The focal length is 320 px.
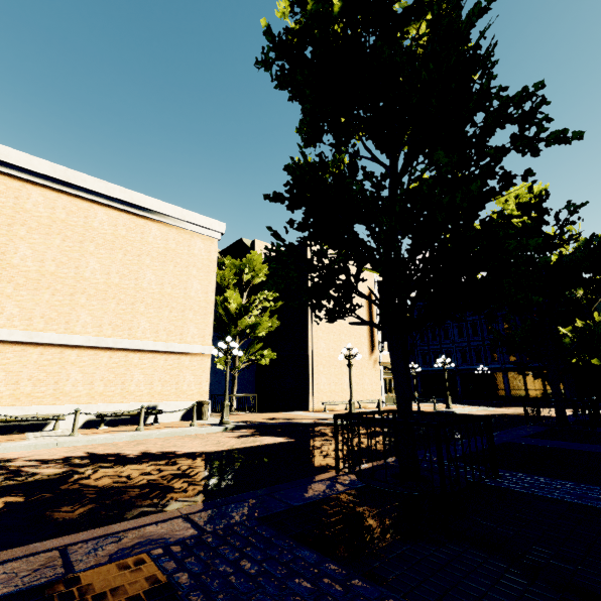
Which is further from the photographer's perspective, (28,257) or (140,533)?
(28,257)

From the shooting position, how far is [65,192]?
13.4 m

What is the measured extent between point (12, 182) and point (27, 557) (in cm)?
1448

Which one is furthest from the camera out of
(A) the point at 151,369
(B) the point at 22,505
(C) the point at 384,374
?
(C) the point at 384,374

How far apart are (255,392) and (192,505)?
21.2 metres

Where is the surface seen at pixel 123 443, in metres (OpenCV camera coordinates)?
(-5.42, 4.37, 9.70)

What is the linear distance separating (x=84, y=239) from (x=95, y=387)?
20.4 ft

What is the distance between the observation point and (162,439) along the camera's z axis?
1047 cm

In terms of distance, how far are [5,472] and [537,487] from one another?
9.84 meters

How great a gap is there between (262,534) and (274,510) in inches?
27.7

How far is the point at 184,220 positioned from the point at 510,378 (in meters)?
36.3

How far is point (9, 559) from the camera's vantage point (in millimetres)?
2908

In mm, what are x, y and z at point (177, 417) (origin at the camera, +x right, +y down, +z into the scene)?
(-5607, 5374, 14553)

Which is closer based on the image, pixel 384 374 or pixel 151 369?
pixel 151 369

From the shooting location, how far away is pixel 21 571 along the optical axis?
8.98ft

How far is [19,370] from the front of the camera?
37.2 ft

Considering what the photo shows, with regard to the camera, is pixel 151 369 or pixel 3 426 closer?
pixel 3 426

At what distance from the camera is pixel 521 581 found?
278cm

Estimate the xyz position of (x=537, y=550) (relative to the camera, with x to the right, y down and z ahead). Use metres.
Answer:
(2.38, 2.51, 3.29)

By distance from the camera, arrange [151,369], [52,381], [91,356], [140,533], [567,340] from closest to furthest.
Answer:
[140,533], [52,381], [91,356], [151,369], [567,340]

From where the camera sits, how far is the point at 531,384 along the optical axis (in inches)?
1328

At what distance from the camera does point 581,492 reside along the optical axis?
499cm

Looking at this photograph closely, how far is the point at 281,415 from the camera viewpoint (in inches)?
681
